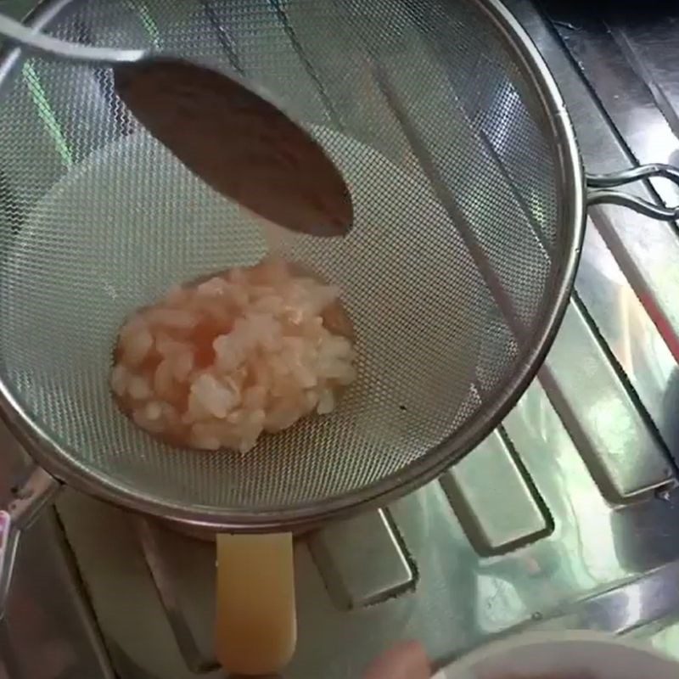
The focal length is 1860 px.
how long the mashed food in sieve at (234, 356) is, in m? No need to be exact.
My estimate is 0.07 metres.
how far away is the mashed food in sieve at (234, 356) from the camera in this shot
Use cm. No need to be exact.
It's 52 centimetres away.
